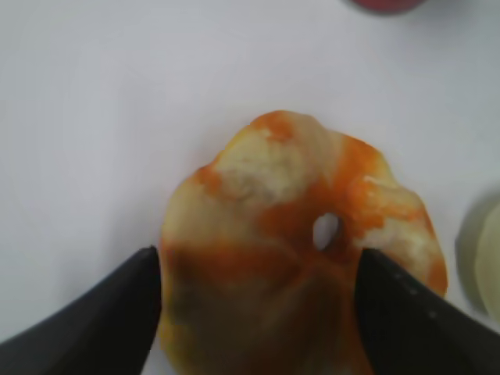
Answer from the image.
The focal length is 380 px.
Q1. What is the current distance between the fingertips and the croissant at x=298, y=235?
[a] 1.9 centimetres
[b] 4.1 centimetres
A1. a

